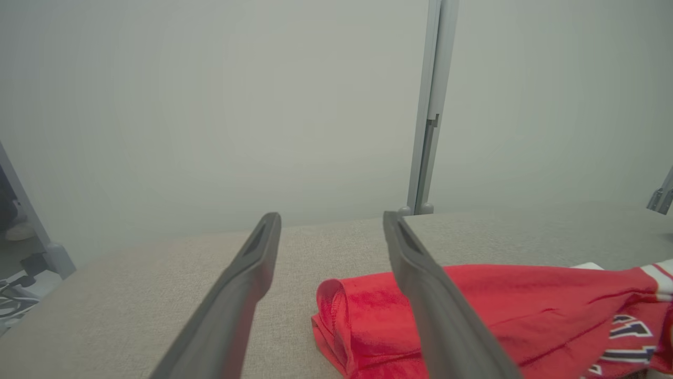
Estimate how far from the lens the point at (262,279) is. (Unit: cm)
8.0 cm.
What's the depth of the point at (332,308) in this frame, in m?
0.226 m.
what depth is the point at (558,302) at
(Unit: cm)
19.9 cm.
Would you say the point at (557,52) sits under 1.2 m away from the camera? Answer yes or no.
Yes.
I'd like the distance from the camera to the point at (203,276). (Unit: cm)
32.6 cm.
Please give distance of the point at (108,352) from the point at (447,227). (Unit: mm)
450 mm.
